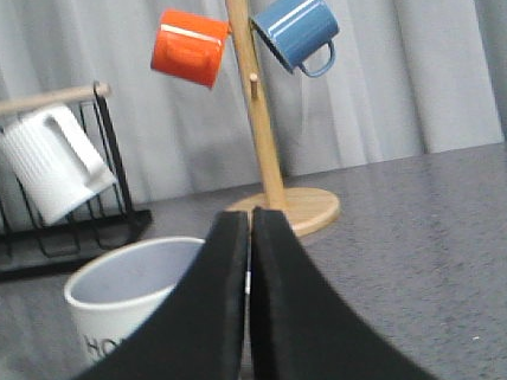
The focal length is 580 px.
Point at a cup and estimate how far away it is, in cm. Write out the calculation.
Pixel: (296, 25)
Opposite edges: (274, 54), (332, 14)
Size in pixels = sqrt((332 - 274)**2 + (54 - 14)**2) = 70 px
Physical size ~ 7.3 cm
Depth = focal length * physical size / size in pixels = 580 * 7.3 / 70 = 60.5 cm
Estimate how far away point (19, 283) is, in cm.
58.2
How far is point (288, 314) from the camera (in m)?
0.076
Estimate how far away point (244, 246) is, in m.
0.096
